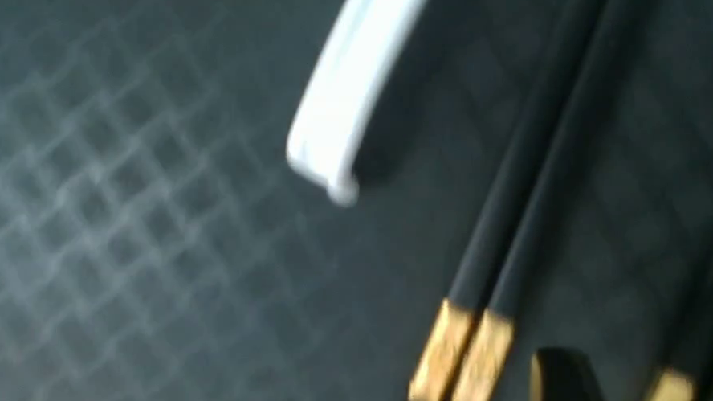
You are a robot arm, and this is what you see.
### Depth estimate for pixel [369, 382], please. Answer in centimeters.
Looks like 15.7 centimeters.

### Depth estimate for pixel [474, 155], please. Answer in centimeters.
Looks like 14.6 centimeters.

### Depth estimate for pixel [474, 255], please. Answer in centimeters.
Looks like 14.8 centimeters.

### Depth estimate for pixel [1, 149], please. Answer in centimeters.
Looks like 16.1 centimeters.

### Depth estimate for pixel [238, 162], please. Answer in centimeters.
Looks like 15.2 centimeters.

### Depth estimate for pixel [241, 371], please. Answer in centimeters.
Looks like 16.1 centimeters.

